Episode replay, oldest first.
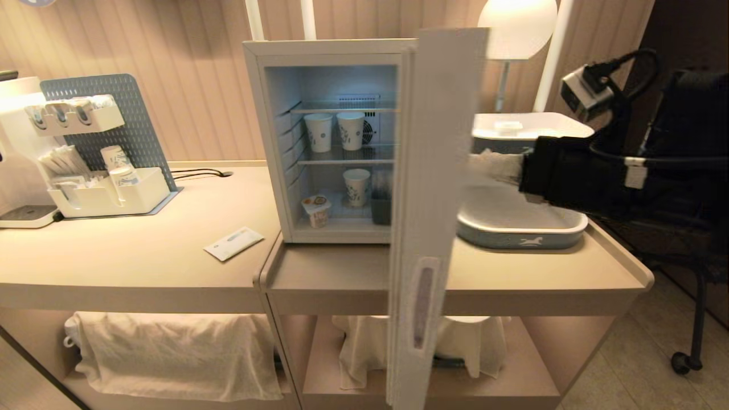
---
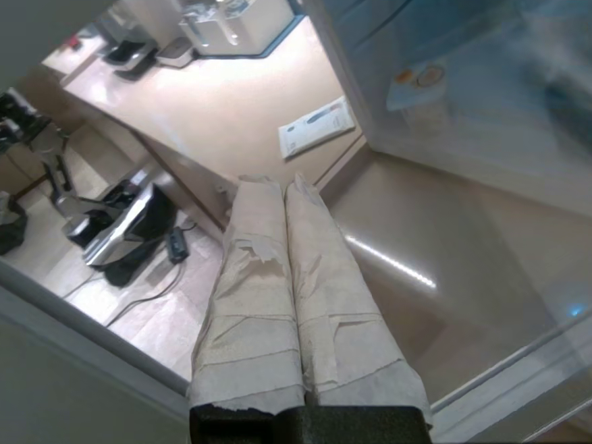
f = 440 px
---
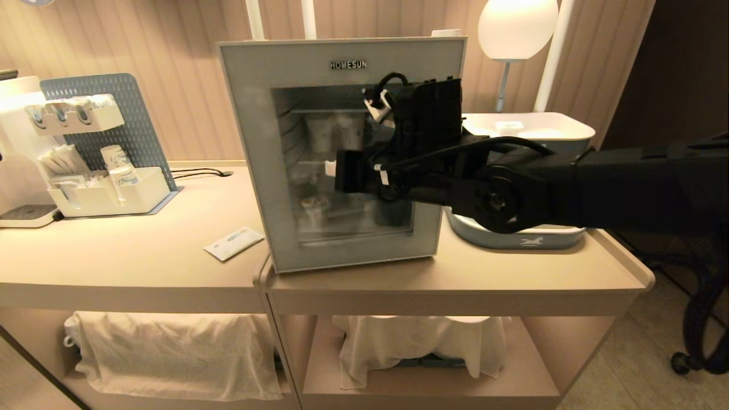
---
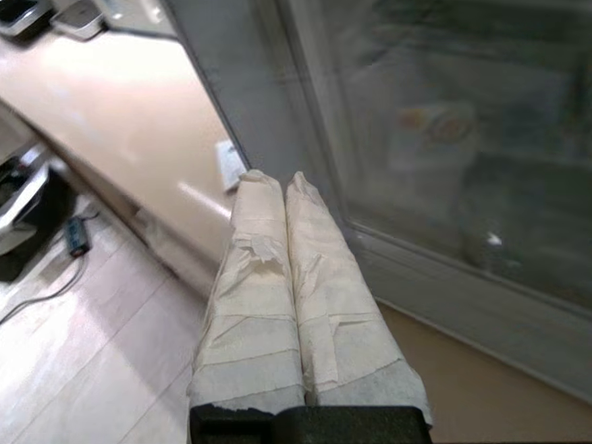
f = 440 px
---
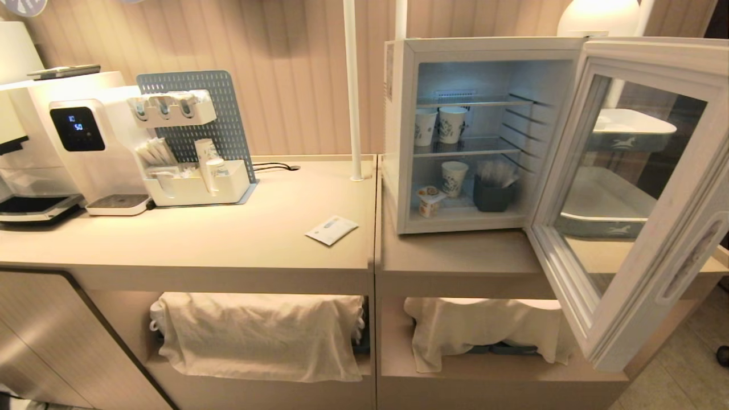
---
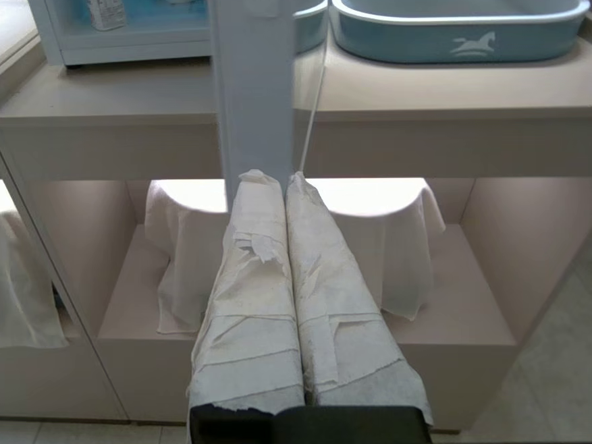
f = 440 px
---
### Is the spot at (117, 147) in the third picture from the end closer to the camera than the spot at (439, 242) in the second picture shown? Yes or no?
no

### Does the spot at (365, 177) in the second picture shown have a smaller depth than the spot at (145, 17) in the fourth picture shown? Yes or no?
yes

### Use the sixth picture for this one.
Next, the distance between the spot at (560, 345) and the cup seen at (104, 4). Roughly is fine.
146cm

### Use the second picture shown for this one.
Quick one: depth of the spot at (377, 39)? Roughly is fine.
53cm

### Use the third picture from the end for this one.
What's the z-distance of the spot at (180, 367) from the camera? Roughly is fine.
140cm

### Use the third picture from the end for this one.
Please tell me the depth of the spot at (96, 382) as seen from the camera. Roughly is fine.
146cm

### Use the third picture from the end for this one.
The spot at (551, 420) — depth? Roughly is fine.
33cm

